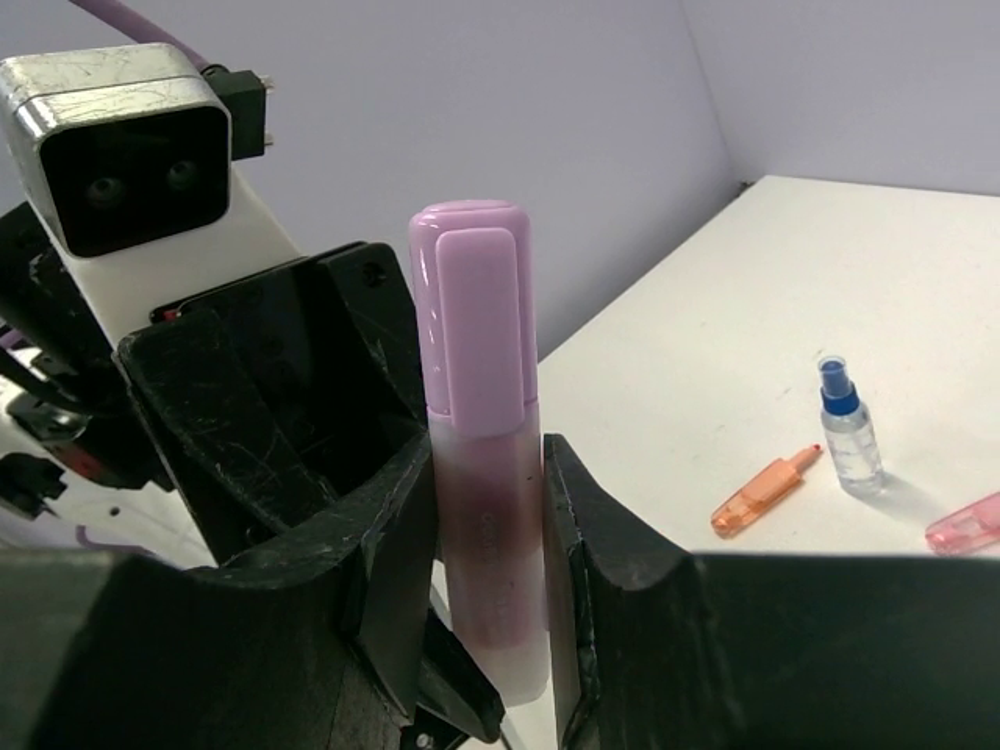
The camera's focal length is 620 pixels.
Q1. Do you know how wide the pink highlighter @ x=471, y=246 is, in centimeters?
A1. 2.2 cm

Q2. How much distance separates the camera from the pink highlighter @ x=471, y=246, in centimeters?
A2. 11.0 cm

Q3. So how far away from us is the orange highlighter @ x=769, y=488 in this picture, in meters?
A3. 0.499 m

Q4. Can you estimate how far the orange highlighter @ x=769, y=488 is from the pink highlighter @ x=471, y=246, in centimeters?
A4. 46.1 cm

